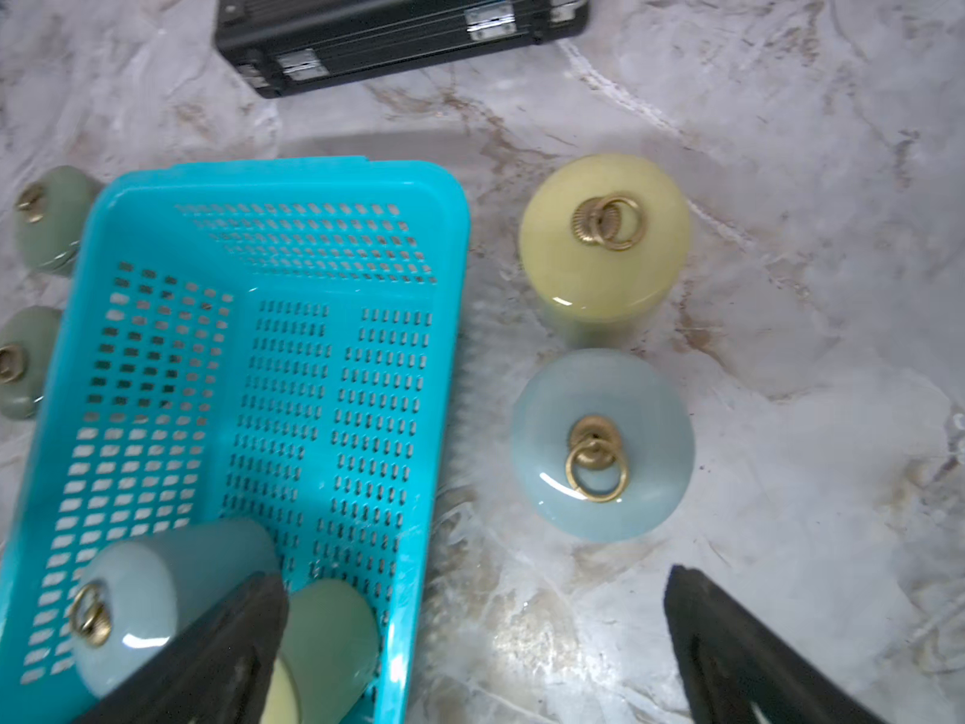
Prompt: Would a 200 mm advance of the TCP along its approach vector fall short of the turquoise basket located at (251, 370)? (Y/N)
Response: Y

Prompt: Relative to the gripper, is the turquoise basket on the left? (Y/N)
Response: Y

